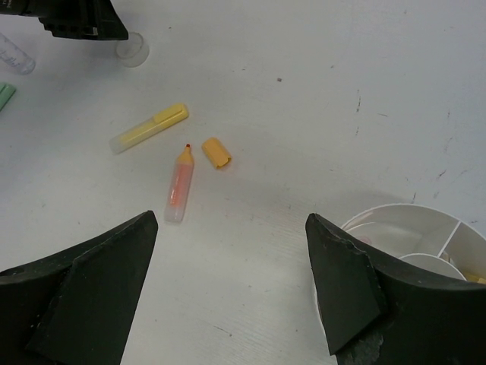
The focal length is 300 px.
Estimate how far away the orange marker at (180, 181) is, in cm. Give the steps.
Actual size: about 10.3 cm
Opposite edges: (172, 221), (189, 145)
Size in the image = sqrt((189 - 172)^2 + (221 - 145)^2) = 78 px
Depth = focal length * actual size / size in the image = 300 * 10.3 / 78 = 39.6 cm
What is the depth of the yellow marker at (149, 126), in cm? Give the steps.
Actual size: about 12.0 cm
Opposite edges: (111, 147), (186, 108)
Size in the image = sqrt((186 - 111)^2 + (147 - 108)^2) = 85 px
Depth = focal length * actual size / size in the image = 300 * 12.0 / 85 = 42.4 cm
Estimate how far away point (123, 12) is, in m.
0.50
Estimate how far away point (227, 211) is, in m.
0.37
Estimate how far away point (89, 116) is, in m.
0.45
